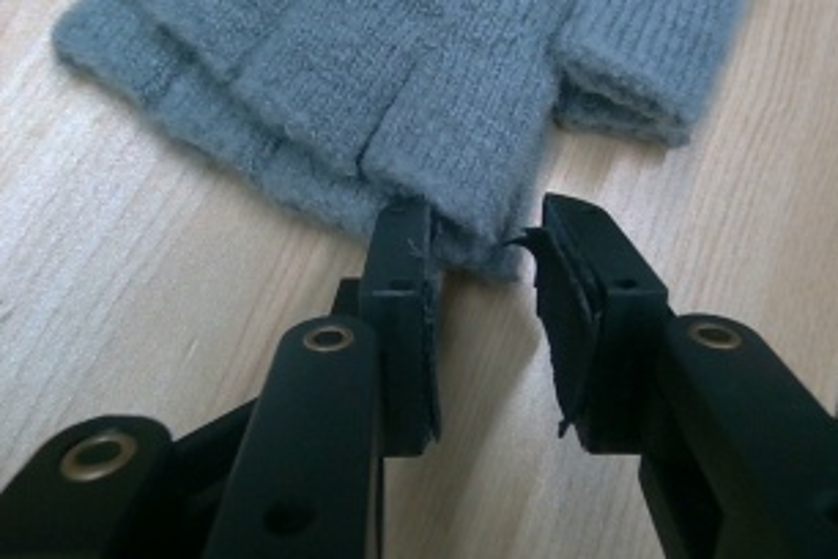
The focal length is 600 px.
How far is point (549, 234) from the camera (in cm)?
9.5
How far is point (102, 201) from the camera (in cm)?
10.5
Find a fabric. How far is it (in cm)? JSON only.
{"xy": [387, 45], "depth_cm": 11.2}
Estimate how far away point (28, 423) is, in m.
0.097
